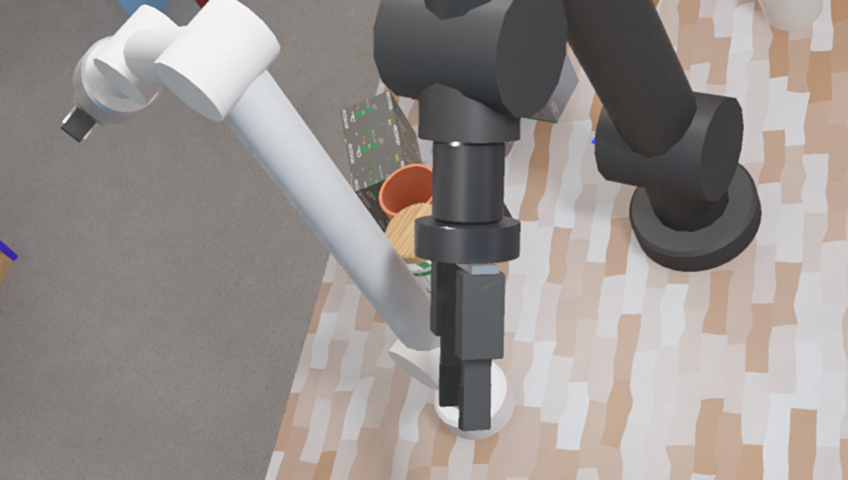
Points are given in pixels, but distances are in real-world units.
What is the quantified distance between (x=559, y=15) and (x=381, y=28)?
12.7 centimetres

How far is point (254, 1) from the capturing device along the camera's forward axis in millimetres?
3067

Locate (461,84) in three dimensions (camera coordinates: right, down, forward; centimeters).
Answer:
(2.6, -10.7, 83.1)

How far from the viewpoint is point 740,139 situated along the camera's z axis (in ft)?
3.661

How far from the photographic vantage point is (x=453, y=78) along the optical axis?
0.831m

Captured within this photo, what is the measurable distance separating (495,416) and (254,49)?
1.619 feet

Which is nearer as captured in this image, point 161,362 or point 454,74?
point 454,74

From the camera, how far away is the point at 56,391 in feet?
8.394

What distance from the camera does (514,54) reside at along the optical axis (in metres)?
0.820

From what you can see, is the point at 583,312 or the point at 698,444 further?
the point at 583,312

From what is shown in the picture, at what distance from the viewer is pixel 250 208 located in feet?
8.689

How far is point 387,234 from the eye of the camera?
3.954 feet

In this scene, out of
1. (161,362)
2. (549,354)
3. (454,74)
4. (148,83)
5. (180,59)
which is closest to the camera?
(180,59)

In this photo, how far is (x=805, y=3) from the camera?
1.269 meters

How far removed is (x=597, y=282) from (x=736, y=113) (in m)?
0.227

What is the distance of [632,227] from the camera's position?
120.0cm

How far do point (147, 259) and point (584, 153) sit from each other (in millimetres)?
1581

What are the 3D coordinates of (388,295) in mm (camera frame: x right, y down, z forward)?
(-29, 46, 991)

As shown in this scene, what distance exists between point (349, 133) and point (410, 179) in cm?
10.6

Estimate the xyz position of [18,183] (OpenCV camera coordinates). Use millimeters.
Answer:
(-1012, -141, 3013)

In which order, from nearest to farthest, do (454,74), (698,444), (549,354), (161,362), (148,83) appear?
(454,74), (148,83), (698,444), (549,354), (161,362)

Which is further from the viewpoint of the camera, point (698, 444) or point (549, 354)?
point (549, 354)

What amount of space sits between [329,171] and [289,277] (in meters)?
1.620
